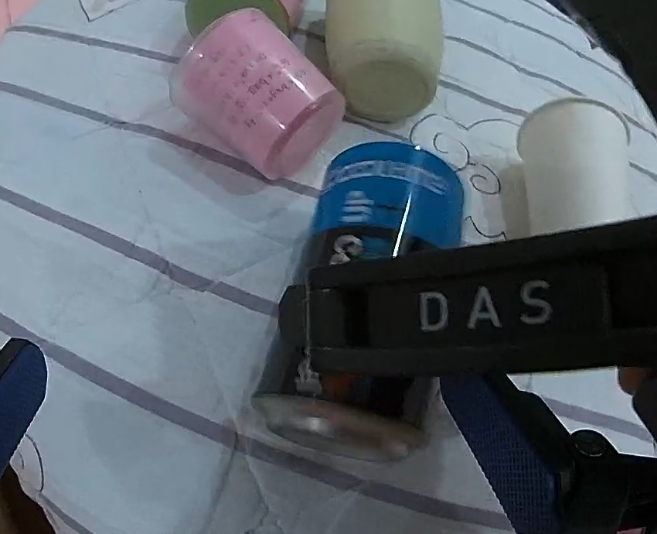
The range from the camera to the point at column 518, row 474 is 8.1 centimeters.
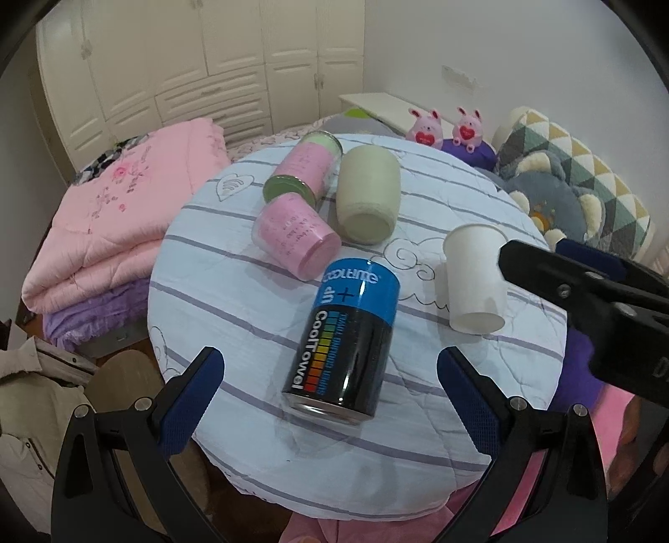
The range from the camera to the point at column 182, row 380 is 7.8 centimeters.
